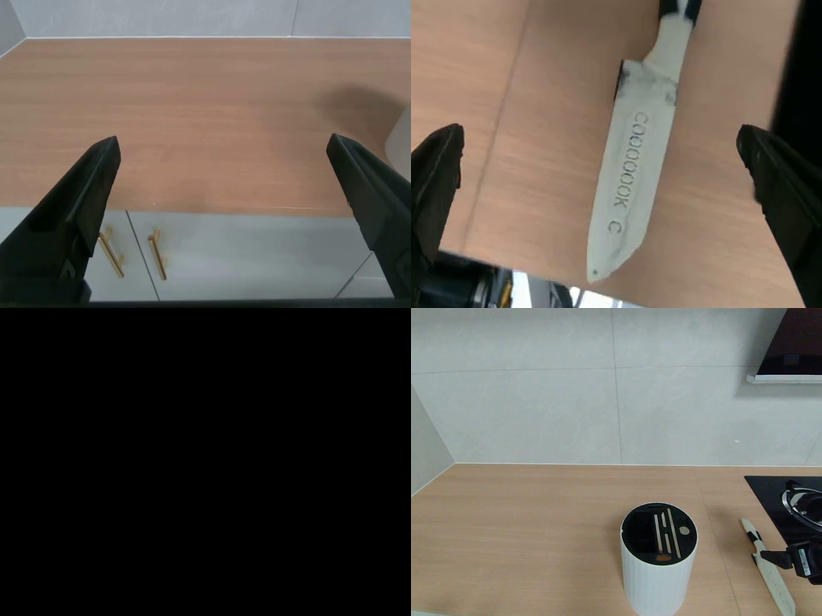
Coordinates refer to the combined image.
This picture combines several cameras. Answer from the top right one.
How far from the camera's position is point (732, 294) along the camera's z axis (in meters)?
0.292

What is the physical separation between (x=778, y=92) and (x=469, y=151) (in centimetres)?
25.1

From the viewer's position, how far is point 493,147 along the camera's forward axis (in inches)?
11.01

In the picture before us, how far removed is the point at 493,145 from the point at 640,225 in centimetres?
13.0

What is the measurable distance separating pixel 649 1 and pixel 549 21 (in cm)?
8.4

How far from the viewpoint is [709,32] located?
304mm

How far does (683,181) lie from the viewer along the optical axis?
29.3cm

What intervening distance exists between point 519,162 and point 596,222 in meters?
0.076

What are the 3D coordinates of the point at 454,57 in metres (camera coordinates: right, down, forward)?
(-0.132, -0.079, 0.282)

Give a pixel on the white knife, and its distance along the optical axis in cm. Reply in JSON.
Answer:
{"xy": [640, 154], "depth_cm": 27.7}

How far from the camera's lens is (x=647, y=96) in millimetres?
279

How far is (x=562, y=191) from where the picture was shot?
0.929 ft

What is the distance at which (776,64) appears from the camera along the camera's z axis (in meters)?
0.307

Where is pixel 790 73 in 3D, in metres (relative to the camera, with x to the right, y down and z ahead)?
(0.139, -0.066, 0.307)

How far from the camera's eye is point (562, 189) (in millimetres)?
283
